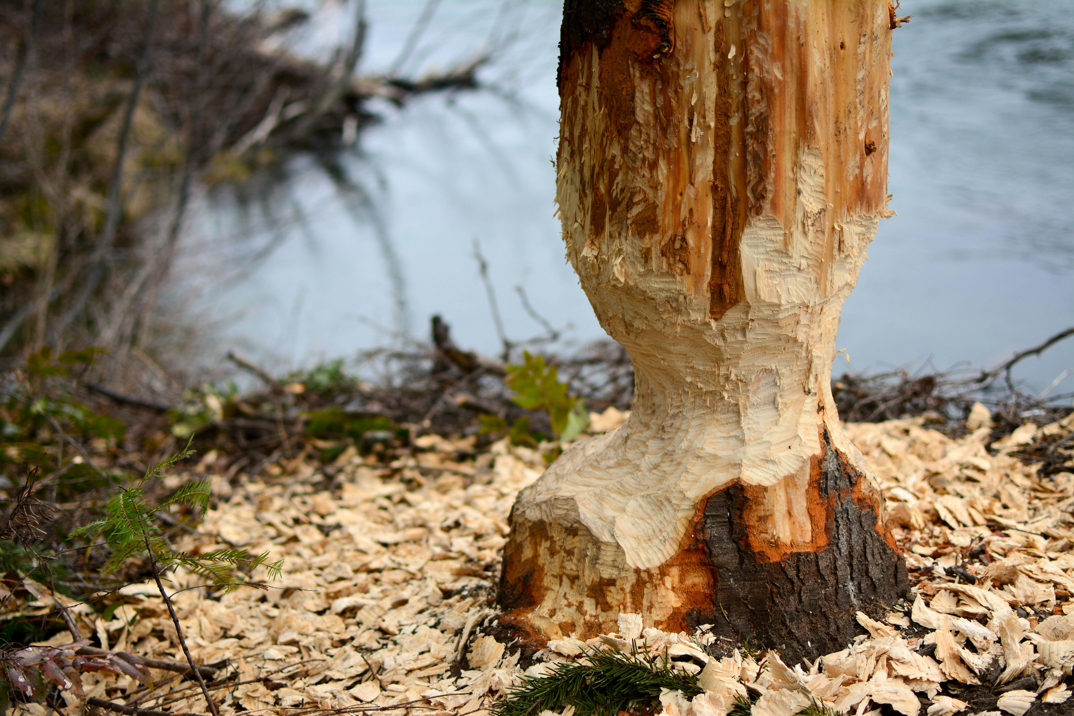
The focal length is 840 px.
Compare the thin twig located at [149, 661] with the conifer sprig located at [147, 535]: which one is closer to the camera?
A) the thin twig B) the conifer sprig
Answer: B
